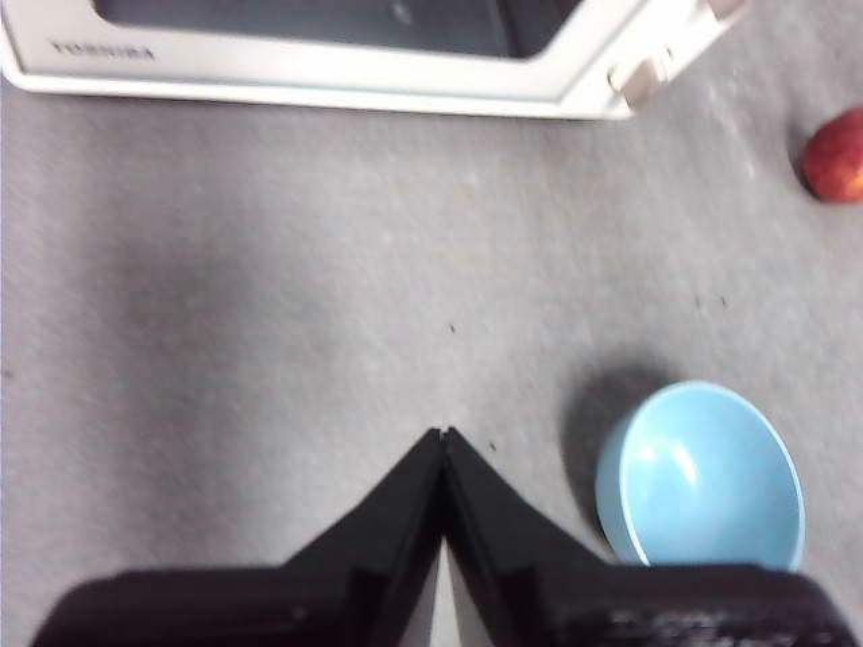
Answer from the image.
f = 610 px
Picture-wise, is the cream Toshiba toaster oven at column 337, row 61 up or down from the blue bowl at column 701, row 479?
Up
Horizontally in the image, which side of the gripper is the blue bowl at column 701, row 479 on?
Right
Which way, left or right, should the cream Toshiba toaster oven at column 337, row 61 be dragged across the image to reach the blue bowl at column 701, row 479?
Right
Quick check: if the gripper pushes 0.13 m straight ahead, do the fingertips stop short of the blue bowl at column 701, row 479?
Yes
